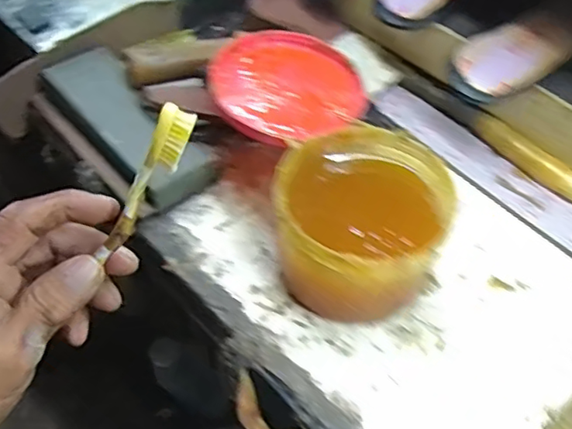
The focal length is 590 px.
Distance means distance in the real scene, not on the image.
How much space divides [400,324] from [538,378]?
0.098 m

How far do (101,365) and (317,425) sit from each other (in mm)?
802

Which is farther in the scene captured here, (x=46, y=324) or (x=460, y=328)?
(x=460, y=328)

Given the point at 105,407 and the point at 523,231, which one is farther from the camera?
the point at 105,407

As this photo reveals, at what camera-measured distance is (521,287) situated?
1.473 ft

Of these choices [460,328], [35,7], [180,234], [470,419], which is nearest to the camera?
[470,419]

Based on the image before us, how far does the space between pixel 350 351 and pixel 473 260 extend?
13.0 cm

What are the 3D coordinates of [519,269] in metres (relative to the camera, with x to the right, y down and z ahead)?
(0.182, 0.043, 0.459)

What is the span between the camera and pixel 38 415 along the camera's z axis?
3.461 ft

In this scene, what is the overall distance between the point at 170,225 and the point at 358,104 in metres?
0.177

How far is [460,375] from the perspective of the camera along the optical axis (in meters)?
0.404

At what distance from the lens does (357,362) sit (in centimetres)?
40.6

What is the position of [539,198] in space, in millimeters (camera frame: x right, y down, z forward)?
(216, -14, 502)

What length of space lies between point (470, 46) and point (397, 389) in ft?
0.940

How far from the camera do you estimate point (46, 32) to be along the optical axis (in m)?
0.687

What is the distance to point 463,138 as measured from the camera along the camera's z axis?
542 mm

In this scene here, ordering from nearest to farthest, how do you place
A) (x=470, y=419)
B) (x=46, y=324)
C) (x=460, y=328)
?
(x=46, y=324) < (x=470, y=419) < (x=460, y=328)

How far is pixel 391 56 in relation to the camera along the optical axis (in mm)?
587

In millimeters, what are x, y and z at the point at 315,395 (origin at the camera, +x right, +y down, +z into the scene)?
(19, 120, 390)

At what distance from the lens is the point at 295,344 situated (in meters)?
0.415

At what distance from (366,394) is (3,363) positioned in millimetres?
223

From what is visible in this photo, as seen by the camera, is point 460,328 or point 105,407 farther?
point 105,407

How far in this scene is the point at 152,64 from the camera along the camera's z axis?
51.1 cm
